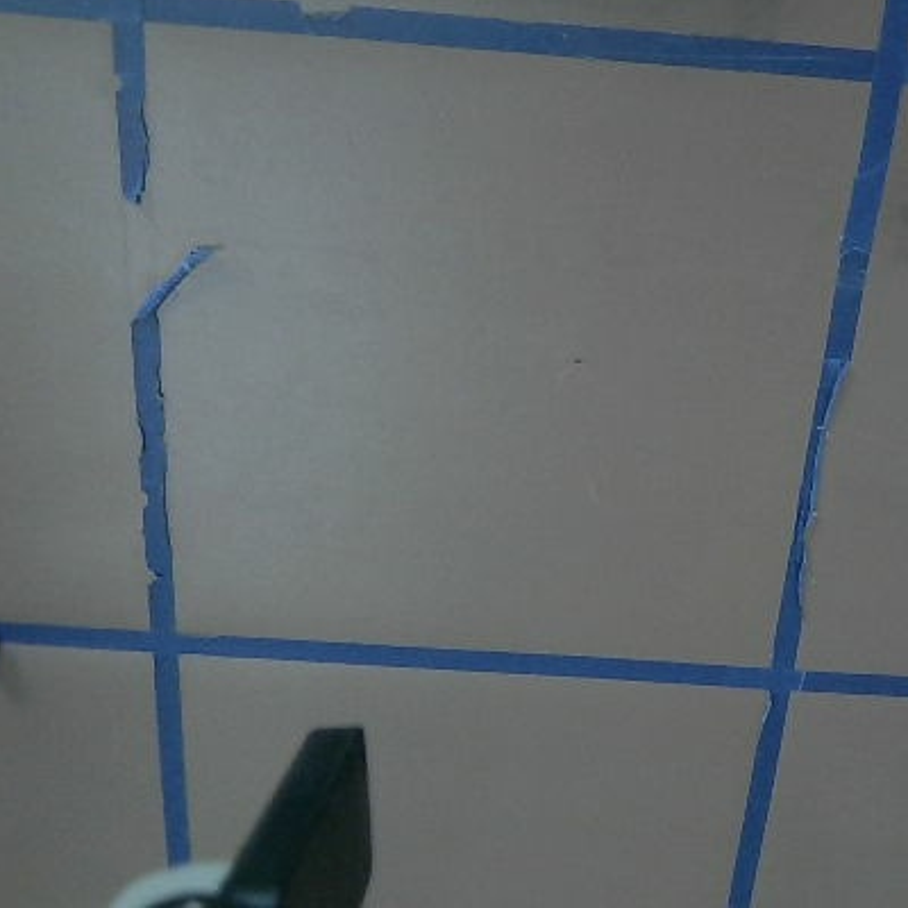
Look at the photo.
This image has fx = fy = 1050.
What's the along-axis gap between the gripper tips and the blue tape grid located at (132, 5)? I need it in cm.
roughly 18.5cm
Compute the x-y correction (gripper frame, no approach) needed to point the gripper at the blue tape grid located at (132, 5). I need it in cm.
left: 16.2cm, then up: 15.3cm
